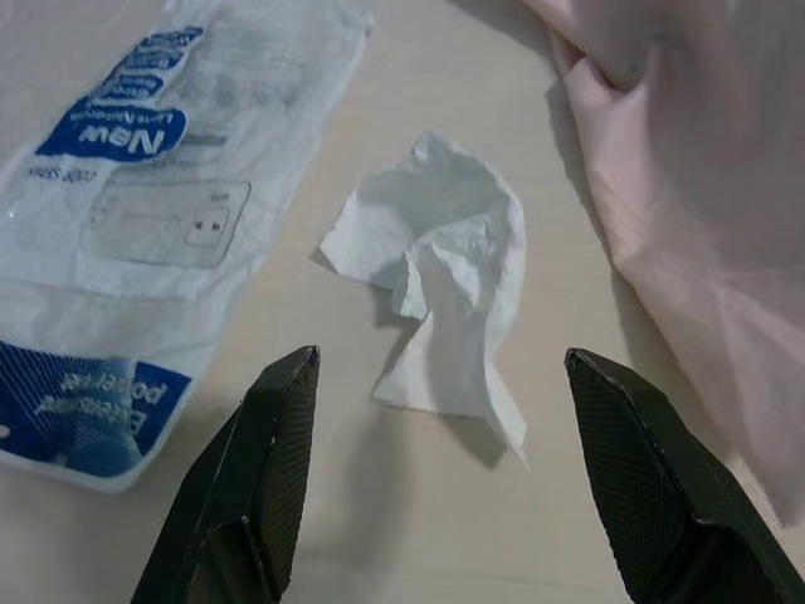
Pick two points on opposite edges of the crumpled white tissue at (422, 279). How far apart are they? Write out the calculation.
Real size ≈ 11.4 cm
Opposite edges: (422, 136), (423, 410)
Apparent size = √((423 − 422)² + (410 − 136)²) = 274 px
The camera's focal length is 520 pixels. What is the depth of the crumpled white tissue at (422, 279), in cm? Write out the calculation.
Depth = focal length × real size ÷ apparent size = 520 × 11.4 ÷ 274 = 21.6 cm
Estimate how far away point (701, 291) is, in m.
0.206
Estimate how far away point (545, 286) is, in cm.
23.4
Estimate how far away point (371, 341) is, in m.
0.220
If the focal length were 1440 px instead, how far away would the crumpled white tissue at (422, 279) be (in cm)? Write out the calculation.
Depth = focal length × real size ÷ apparent size = 1440 × 11.4 ÷ 274 = 59.9 cm
